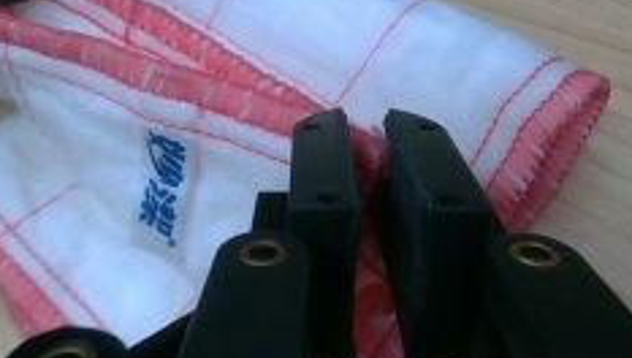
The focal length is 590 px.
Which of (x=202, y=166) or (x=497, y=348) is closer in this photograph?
(x=497, y=348)

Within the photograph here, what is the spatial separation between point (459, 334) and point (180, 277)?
0.057m

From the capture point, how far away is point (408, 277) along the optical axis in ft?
0.267

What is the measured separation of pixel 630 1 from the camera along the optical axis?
165mm

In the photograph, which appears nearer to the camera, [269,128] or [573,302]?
[573,302]

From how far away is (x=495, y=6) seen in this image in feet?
0.570

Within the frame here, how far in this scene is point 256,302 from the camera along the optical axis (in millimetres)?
62

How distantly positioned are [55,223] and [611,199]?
0.129 m

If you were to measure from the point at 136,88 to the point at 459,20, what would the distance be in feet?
0.246

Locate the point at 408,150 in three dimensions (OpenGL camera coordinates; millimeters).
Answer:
(14, 4, -89)

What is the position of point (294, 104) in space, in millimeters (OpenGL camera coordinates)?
(-4, 14, -109)

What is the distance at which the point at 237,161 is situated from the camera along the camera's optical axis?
0.360ft

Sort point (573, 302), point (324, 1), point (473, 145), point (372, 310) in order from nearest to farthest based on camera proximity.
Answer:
point (573, 302)
point (372, 310)
point (473, 145)
point (324, 1)

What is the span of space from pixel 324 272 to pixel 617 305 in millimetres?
33

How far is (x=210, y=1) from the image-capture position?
0.521ft

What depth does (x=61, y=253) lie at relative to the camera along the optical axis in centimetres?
12.9

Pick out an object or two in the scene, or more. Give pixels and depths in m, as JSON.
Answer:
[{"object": "small blue-printed label", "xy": [164, 185], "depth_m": 0.118}]

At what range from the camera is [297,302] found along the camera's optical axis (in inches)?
2.46
